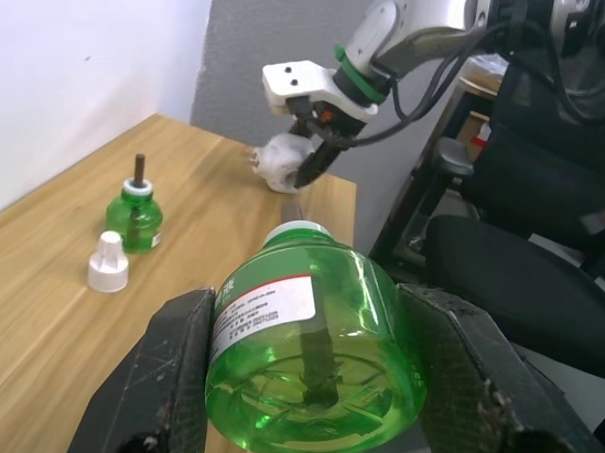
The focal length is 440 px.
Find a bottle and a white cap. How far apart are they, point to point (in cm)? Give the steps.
Bottle: at (311, 379), depth: about 7.9 cm
White cap: at (108, 272), depth: about 29.5 cm
Gap in the image plane: about 11.9 cm
Depth gap = 29.5 - 7.9 = 21.6 cm
Straight-line distance = sqrt(gap in the image plane^2 + depth gap^2) = sqrt(11.9^2 + 21.6^2) = 24.7 cm
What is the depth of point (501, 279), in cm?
89.3
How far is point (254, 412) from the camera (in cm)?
8.4
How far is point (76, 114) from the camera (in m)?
0.405
